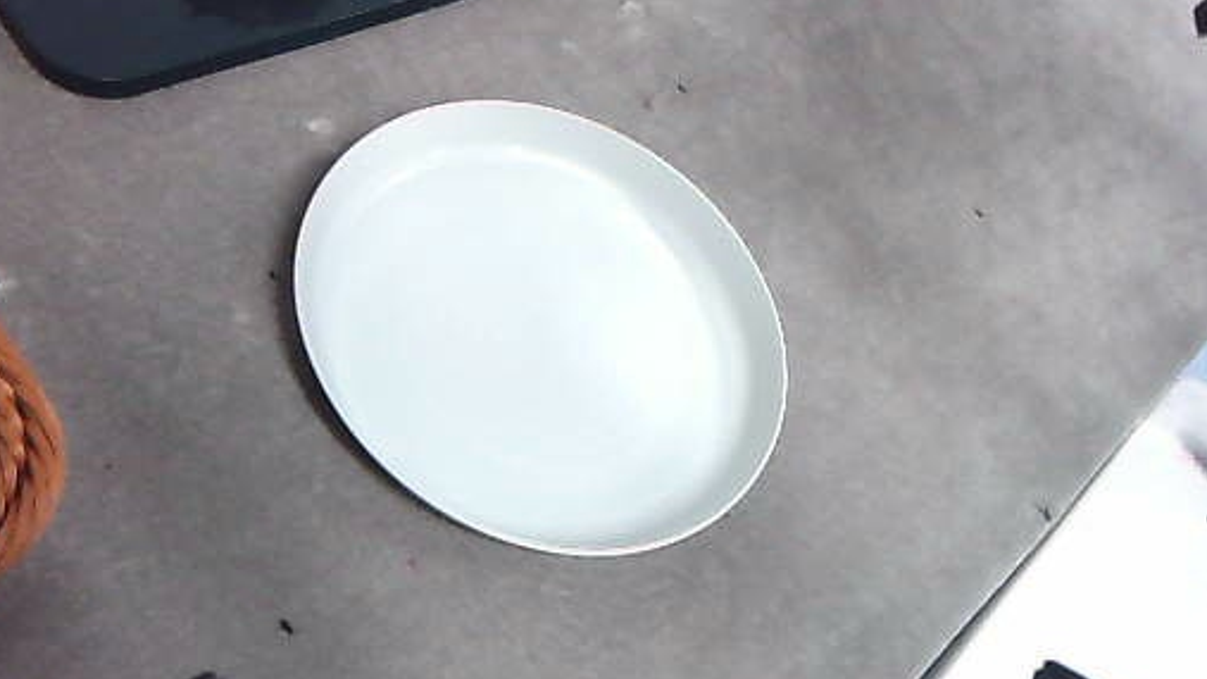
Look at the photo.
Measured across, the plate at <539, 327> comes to 186 millimeters.
